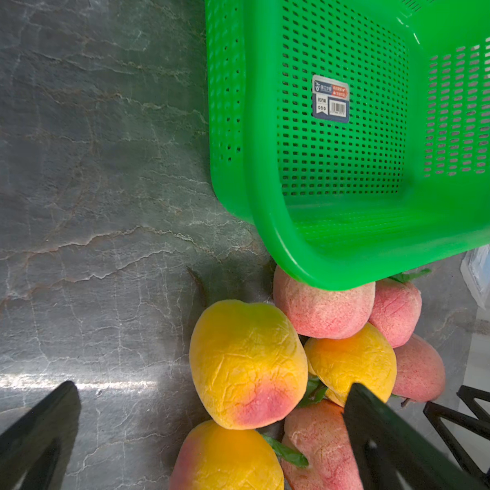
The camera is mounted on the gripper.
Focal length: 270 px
Tell me how much farther the gripper must advance to line up with the blushed peach seen at (325, 313). Measure in cm. Tell me briefly. 8.8 cm along the approach axis.
What does the arm have to do, in the gripper's frame, to bring its fingertips to the basket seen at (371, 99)? Measure in cm. Reply in plain English. 18.0 cm right, 8.4 cm up and 27.1 cm forward from the fingertips.
Is the barcode label seen at (336, 106) still farther away than 9 cm along the line the tool tip is pointing? Write 1 for yes and 0 for no. 1
Operator check: the blushed peach seen at (325, 313) left or right of TCP? Tell me briefly. Right!
